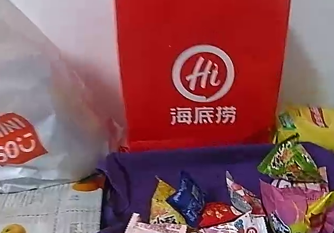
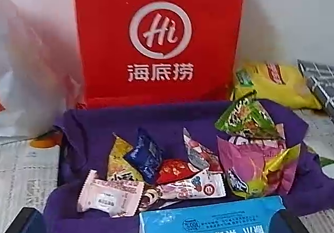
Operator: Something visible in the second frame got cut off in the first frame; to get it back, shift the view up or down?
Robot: down
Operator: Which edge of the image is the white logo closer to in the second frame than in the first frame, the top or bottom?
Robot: top
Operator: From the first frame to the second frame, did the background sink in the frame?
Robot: no
